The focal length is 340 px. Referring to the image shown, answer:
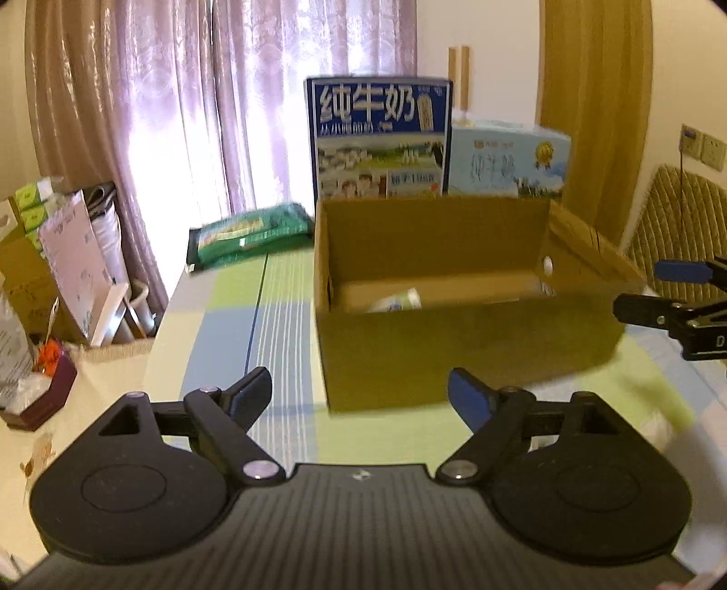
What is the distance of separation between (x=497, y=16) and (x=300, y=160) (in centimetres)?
98.5

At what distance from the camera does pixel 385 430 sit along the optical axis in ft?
0.961

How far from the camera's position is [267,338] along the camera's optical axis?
390mm

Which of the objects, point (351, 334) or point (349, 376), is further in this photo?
point (349, 376)

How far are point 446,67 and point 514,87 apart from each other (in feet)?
1.305

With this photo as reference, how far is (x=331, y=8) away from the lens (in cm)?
101.4

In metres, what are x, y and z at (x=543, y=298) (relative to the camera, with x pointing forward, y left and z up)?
(0.242, -0.145, -0.008)

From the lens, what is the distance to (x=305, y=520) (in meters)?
0.046

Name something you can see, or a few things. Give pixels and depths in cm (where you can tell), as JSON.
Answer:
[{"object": "white-and-green flat packet", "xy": [395, 301]}, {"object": "pale-blue milk case", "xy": [508, 157], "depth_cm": 53.0}, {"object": "dark-blue upright milk carton", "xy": [379, 136], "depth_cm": 47.8}, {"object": "striped green-and-blue tablecloth", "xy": [235, 326], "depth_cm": 40.5}, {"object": "green foil bag", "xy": [249, 231], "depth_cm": 51.7}]

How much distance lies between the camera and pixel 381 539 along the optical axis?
4.2 cm

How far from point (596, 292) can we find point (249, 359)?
1.185 ft

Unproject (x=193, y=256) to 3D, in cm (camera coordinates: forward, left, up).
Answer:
(49.0, 26.7, 5.2)

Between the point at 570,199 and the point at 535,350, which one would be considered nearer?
the point at 535,350

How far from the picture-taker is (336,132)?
46.1cm

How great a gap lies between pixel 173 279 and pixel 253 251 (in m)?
1.188

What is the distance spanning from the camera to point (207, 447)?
0.070 meters

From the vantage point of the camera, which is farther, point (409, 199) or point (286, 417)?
point (409, 199)

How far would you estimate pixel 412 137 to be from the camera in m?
0.488
